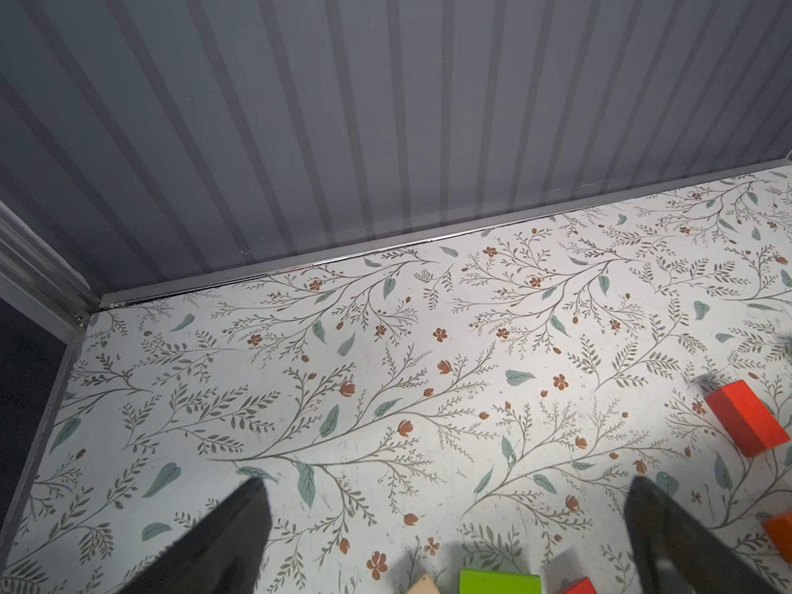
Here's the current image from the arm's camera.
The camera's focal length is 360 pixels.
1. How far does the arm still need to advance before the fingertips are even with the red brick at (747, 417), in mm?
193
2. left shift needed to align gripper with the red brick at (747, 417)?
No.
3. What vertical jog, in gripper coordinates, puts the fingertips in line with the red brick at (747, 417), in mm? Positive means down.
170
